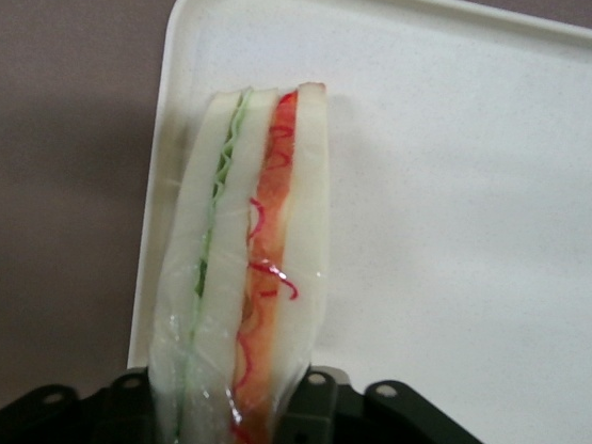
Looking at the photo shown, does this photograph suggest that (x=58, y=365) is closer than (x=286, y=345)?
No

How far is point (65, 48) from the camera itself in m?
0.179

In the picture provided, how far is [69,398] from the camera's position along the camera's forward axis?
4.20 inches

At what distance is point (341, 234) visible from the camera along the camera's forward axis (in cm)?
19.5

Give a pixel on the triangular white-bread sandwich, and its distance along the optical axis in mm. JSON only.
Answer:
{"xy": [248, 276], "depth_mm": 112}

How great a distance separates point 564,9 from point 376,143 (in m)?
0.093

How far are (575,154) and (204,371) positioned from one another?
18.2 cm

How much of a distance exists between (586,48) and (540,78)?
0.021 metres

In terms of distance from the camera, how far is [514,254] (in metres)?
0.197

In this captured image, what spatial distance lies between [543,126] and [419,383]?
13.7 centimetres

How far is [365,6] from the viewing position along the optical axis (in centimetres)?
17.1

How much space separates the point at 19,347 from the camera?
0.710 ft

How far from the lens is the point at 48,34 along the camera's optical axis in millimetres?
177

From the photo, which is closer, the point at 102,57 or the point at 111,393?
the point at 111,393

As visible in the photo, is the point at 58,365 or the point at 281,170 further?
the point at 58,365

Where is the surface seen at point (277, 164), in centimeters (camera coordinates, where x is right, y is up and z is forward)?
(-0.6, 1.8, 13.0)

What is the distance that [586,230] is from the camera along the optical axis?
19.4cm

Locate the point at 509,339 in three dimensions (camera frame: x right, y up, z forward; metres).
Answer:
(0.106, -0.059, 0.208)
